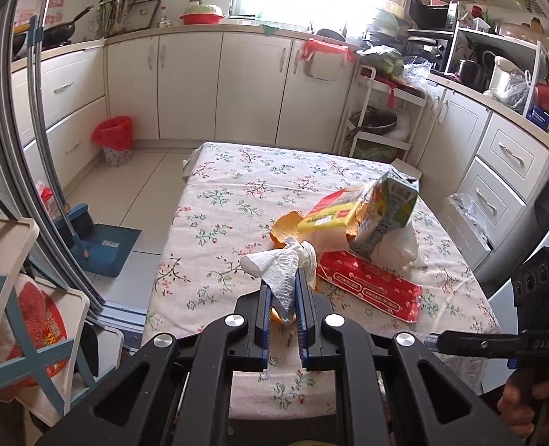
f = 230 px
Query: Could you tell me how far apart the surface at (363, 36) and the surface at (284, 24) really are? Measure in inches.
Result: 24.0 inches
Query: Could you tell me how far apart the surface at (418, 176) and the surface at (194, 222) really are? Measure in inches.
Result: 42.8 inches
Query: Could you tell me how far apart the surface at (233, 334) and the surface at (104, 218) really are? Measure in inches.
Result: 42.4 inches
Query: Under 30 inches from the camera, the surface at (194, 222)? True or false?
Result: true
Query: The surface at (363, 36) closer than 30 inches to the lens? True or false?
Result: false
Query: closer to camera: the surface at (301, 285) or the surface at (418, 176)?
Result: the surface at (301, 285)
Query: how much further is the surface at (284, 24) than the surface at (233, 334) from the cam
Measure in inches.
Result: 45.3 inches
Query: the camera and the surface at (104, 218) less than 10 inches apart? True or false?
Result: false
